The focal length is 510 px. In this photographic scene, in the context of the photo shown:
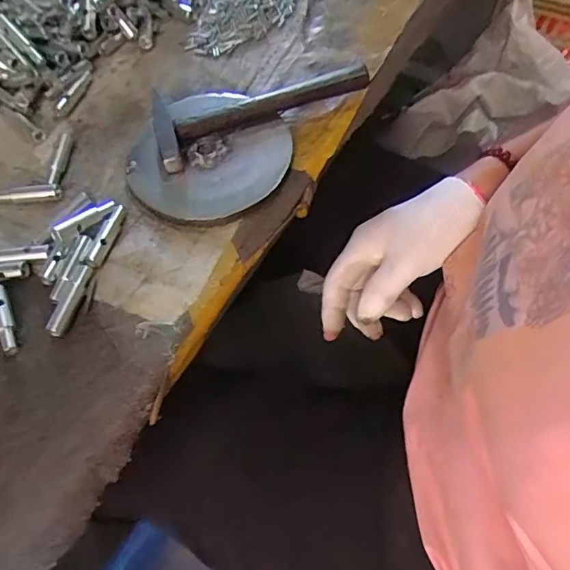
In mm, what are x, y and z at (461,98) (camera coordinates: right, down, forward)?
(240, -253, 695)

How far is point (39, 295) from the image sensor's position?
348mm

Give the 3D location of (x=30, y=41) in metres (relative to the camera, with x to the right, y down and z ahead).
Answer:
(-0.223, -0.213, 0.449)

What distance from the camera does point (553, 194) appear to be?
10.69 inches

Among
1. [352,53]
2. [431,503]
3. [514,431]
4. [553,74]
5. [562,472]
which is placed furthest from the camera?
[553,74]

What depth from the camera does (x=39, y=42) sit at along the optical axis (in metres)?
0.46

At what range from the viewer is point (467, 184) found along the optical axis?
1.234 ft

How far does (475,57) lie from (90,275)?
74.4 centimetres

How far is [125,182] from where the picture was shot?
38.9cm

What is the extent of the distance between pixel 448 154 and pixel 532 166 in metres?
0.44

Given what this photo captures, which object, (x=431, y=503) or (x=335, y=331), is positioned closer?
(x=431, y=503)

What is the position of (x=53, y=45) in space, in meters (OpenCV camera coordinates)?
(-0.210, -0.217, 0.464)

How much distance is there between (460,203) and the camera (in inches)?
14.74

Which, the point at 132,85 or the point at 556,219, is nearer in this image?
the point at 556,219

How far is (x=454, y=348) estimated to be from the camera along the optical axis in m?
0.34

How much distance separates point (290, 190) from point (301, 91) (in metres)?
0.09

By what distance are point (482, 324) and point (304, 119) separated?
0.22 m

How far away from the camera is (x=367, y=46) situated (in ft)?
1.49

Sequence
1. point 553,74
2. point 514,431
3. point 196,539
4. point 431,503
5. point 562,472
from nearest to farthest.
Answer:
1. point 562,472
2. point 514,431
3. point 431,503
4. point 196,539
5. point 553,74

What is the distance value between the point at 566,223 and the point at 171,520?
1.141 feet

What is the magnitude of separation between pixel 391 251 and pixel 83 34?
33.3 centimetres

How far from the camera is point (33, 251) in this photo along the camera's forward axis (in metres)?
0.36
